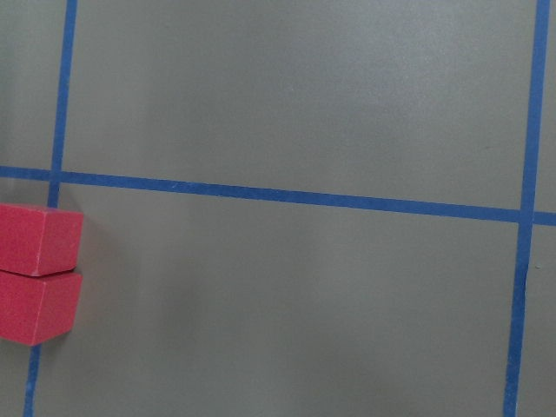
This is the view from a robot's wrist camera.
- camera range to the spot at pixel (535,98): 12 inches
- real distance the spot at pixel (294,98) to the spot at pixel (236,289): 7 inches
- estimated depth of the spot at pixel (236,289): 13 inches
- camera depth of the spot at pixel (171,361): 13 inches
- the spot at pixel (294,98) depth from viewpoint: 13 inches
